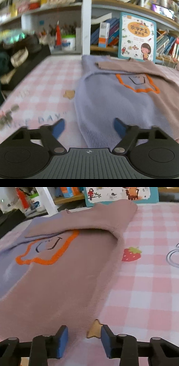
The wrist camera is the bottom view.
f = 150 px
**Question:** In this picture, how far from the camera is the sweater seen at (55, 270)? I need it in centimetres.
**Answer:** 26.3 cm from the camera.

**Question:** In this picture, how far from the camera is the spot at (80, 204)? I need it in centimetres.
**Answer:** 58.6 cm from the camera.

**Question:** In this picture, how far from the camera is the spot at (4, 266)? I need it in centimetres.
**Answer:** 34.4 cm from the camera.

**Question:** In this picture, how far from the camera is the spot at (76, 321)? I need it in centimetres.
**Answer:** 17.3 cm from the camera.

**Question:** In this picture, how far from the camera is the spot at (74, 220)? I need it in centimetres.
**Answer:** 39.3 cm from the camera.

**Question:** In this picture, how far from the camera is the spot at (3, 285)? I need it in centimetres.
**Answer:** 27.9 cm from the camera.

